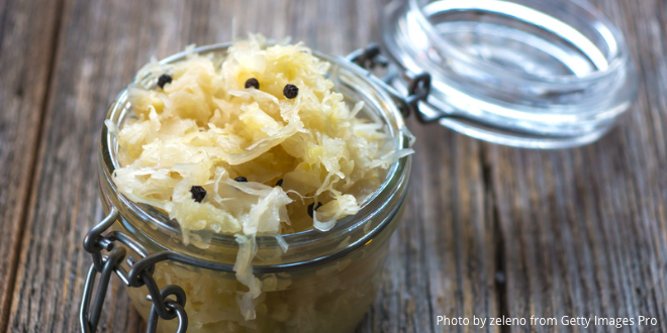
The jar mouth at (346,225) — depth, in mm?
247 mm.

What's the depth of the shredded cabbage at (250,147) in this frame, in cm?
About 24.5 cm.

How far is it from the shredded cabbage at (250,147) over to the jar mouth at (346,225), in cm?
It comes to 3.2 cm.

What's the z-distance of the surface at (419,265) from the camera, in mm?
319 mm or so.

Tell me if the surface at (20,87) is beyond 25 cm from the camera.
Yes.

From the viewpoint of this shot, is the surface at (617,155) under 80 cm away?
Yes.

